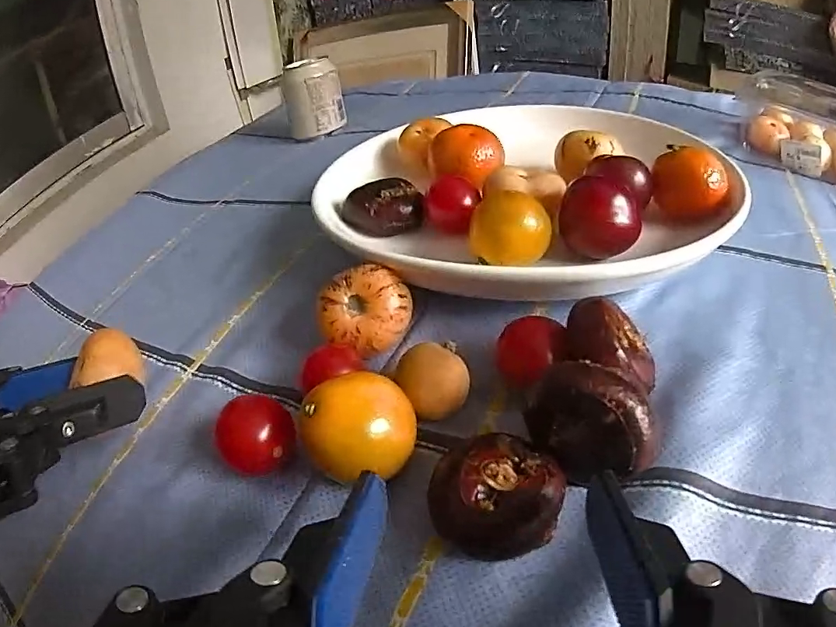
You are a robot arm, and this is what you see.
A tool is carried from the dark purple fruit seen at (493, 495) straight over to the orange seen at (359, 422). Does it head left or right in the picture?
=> left
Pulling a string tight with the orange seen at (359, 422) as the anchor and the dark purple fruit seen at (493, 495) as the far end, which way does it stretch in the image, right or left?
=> right
